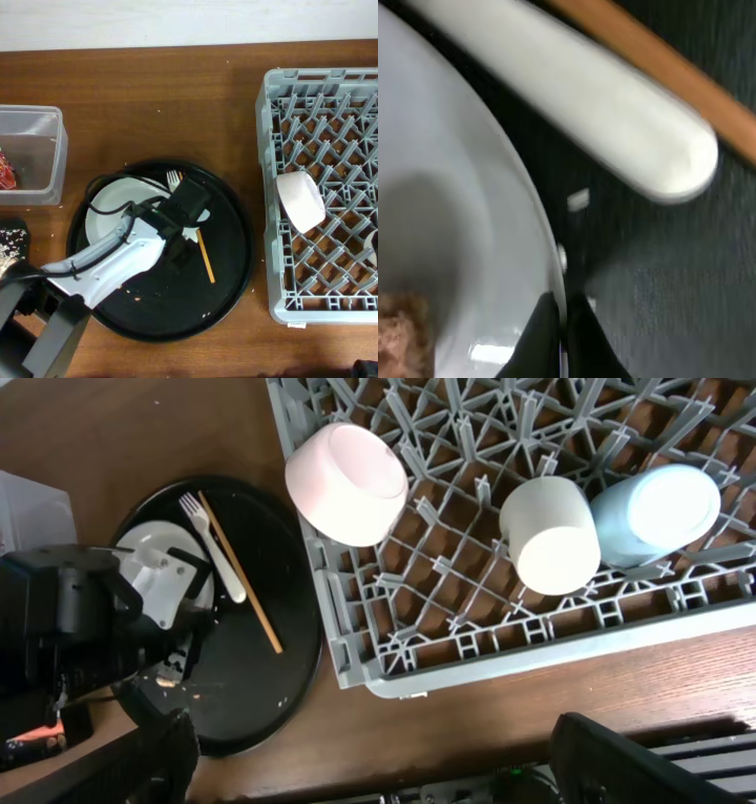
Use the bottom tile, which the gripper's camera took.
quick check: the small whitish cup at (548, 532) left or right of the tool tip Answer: right
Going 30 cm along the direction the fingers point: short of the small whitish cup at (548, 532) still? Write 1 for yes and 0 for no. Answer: 0
